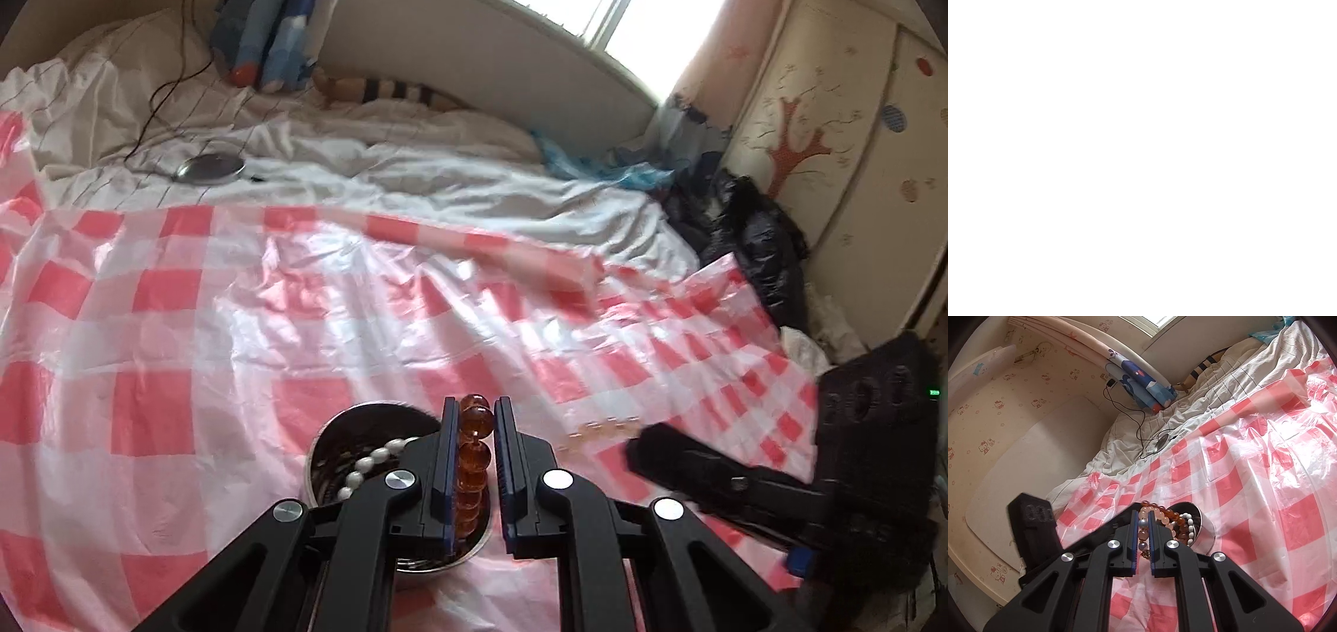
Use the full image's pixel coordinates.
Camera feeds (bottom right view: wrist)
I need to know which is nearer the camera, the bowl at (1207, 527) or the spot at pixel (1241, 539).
The spot at pixel (1241, 539) is closest.
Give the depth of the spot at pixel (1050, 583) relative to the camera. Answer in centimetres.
It's roughly 4.6 centimetres from the lens.
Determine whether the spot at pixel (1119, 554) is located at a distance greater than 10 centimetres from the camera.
No.
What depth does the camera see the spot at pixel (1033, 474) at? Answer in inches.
Roughly 27.6 inches from the viewpoint.
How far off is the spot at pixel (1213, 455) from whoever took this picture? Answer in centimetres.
Looks like 30.3 centimetres.
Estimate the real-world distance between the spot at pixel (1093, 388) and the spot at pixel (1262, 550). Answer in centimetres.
Straight line: 137.1 centimetres.
